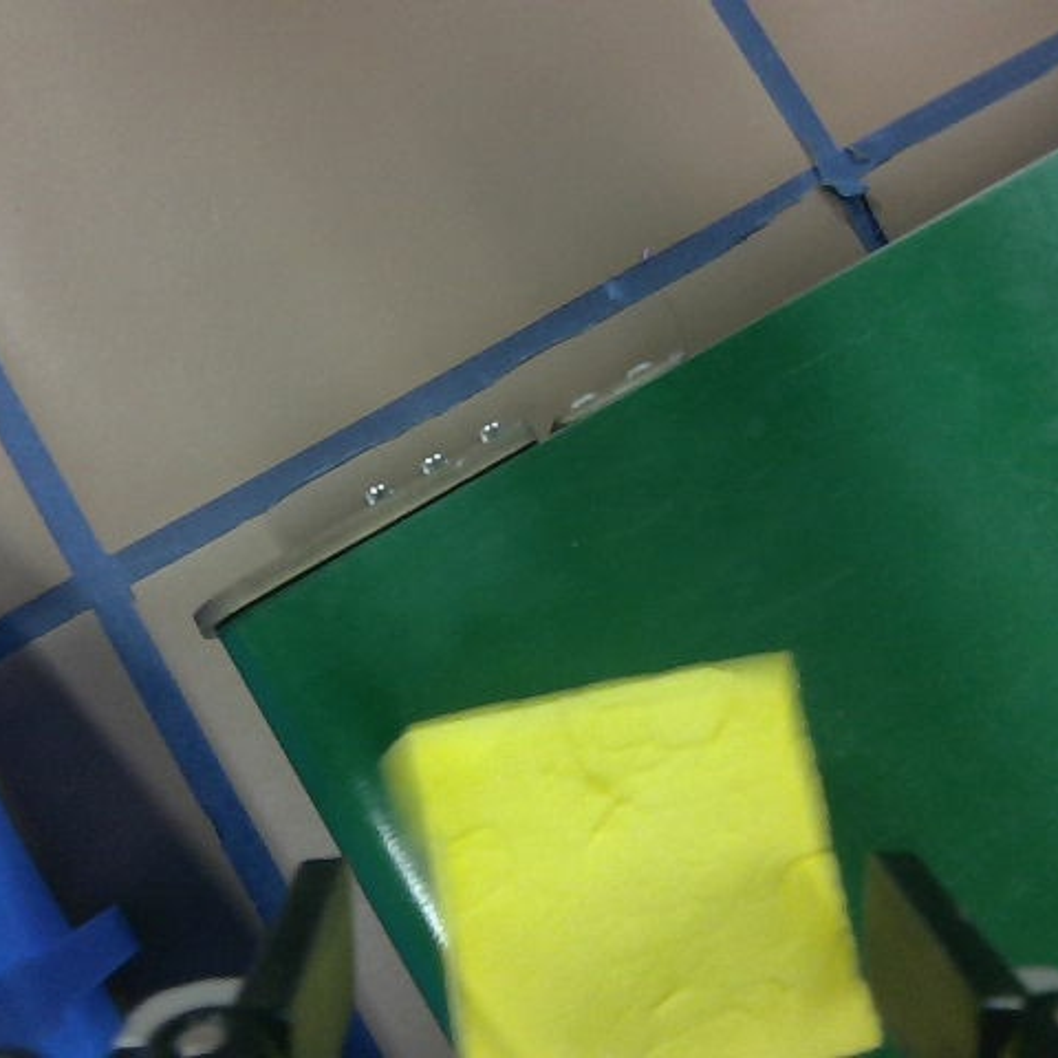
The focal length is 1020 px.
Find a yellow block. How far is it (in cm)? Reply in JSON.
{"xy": [622, 838], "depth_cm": 18.0}
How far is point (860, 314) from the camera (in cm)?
22.8
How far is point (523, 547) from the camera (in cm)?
21.5
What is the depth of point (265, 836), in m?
0.27
